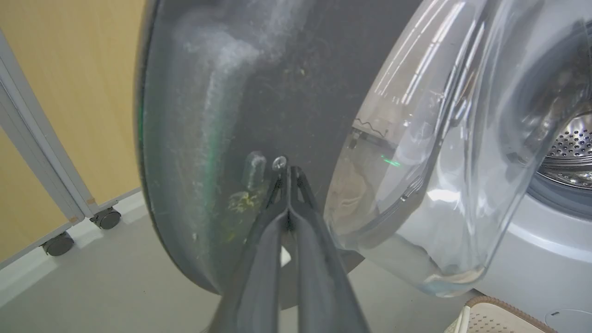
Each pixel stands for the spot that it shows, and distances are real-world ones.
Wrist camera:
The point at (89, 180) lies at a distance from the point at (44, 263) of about 27.2 cm.
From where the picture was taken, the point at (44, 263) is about 59.1 cm away.
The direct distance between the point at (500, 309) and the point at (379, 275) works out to 25.5 cm.
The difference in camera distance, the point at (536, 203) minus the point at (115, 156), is -22.7 cm.
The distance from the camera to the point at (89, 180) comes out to 60.2 cm.
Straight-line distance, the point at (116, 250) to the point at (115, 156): 27.4 cm.
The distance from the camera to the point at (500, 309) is 38.8 cm.
